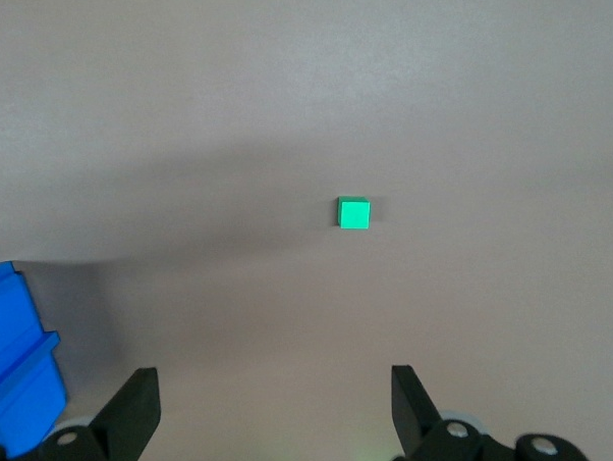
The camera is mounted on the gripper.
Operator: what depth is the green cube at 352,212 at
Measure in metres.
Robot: Roughly 0.496 metres from the viewpoint.
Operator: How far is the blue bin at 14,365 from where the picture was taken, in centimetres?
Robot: Estimated at 49.2 centimetres.
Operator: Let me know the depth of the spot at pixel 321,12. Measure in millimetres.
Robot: Looks like 456 millimetres.
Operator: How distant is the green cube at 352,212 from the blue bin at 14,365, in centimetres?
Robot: About 47.1 centimetres apart.
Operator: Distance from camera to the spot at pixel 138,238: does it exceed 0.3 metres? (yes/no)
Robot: Yes
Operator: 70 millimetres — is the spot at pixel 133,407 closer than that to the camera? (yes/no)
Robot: No
